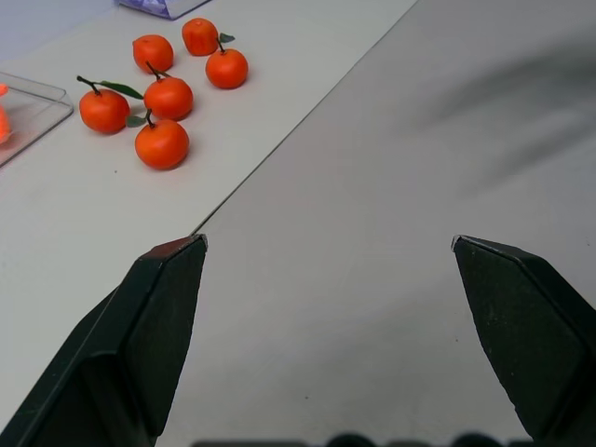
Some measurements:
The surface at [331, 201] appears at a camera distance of 0.264 meters.
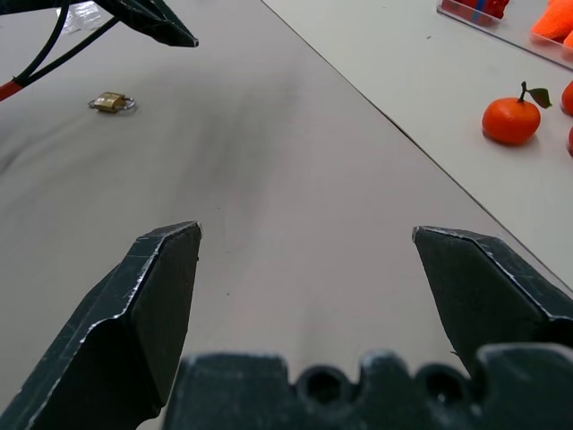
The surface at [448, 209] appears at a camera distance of 0.264 meters.
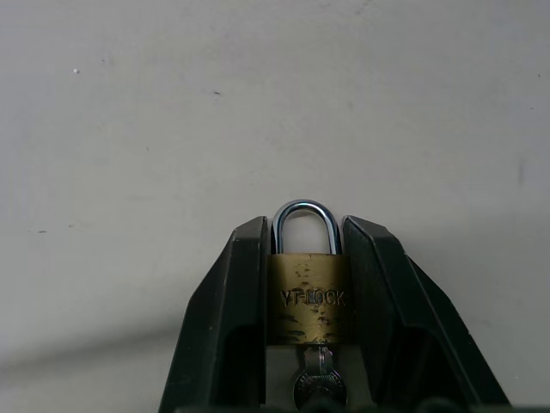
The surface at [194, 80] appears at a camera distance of 0.123 meters.
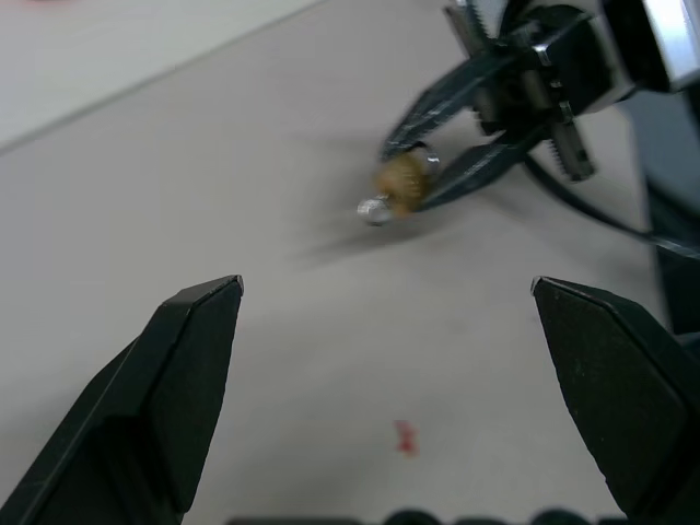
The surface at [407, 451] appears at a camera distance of 0.180 meters.
